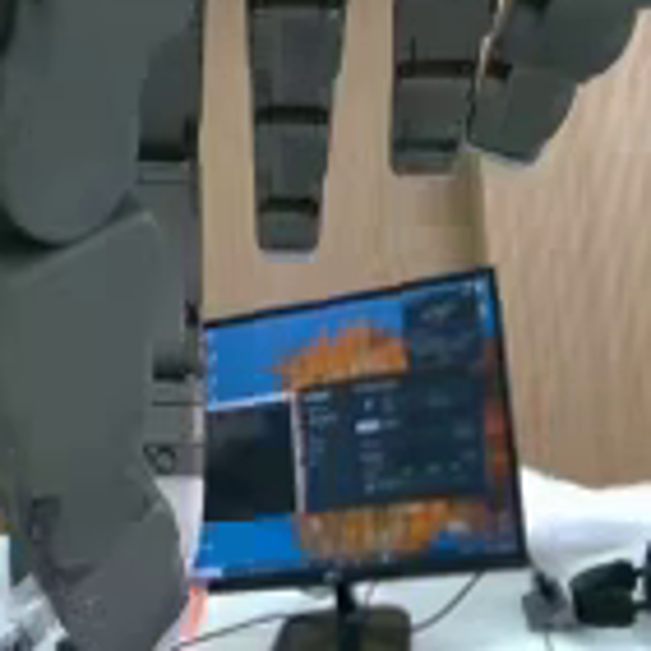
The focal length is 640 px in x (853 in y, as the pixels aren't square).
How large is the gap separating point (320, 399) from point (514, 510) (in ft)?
0.97

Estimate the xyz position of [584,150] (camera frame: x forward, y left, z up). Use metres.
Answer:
(2.451, -0.941, 0.482)

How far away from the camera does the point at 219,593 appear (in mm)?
944

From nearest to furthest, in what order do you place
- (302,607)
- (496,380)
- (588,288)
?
(496,380), (302,607), (588,288)

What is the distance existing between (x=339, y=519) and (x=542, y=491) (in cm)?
31.4

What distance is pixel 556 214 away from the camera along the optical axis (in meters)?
2.43

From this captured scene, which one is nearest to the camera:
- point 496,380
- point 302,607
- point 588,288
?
point 496,380

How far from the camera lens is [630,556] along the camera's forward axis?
3.199 ft

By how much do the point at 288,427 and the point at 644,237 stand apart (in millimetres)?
1943

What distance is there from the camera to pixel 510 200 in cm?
243.1

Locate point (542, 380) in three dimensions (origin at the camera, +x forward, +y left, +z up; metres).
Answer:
(2.393, -0.785, -0.156)

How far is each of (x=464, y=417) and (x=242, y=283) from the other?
180.1cm

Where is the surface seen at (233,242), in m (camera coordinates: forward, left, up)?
(2.626, 0.387, 0.259)

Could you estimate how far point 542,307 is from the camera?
2407 mm

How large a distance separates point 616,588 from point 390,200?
1878 millimetres

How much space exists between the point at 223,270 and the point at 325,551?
1800mm

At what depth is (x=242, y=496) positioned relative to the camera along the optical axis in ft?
3.13

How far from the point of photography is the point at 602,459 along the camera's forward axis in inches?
94.00

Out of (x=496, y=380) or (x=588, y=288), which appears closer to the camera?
(x=496, y=380)

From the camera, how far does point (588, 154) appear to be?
245.0 cm

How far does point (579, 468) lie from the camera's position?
238.3 centimetres

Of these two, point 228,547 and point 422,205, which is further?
point 422,205

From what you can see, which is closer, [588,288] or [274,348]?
[274,348]
